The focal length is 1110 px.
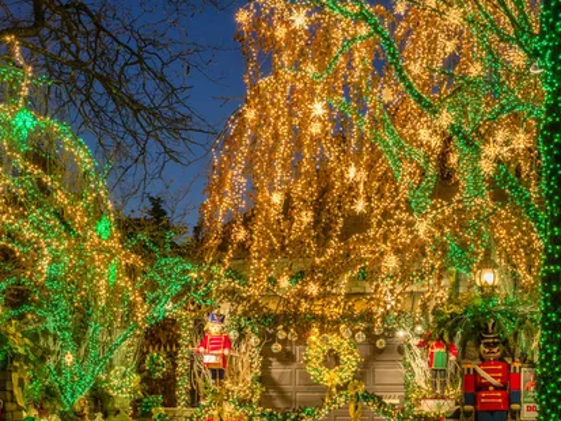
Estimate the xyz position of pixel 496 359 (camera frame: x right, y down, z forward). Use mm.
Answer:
(2731, 1882, 14062)

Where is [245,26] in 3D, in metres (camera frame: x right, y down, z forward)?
(-0.63, -3.29, 19.78)

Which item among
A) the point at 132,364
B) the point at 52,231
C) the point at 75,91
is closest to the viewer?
the point at 75,91

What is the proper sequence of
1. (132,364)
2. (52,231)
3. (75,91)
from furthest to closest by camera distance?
1. (132,364)
2. (52,231)
3. (75,91)

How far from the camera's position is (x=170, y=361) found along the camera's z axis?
21.6 metres

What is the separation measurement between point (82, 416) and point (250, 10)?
25.0 feet

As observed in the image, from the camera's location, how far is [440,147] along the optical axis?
19.2 metres

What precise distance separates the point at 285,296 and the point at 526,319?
5966 millimetres

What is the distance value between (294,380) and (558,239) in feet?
34.5

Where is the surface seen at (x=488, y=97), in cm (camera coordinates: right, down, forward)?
(338, -185, 1813)

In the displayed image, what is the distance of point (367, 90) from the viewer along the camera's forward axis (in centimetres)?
1561

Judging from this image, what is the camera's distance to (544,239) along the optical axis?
40.4ft

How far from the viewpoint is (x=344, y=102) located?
15.6 m

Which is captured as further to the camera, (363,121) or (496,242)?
(496,242)

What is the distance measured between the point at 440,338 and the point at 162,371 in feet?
24.7

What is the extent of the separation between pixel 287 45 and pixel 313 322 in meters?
5.00

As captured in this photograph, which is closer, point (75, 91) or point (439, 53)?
point (75, 91)

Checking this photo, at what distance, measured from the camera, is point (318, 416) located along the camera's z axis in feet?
61.2

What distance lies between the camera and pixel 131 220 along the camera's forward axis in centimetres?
2121

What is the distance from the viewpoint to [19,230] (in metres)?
16.1

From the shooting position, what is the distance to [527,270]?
1899 cm

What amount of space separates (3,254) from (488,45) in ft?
37.9

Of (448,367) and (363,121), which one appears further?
(448,367)
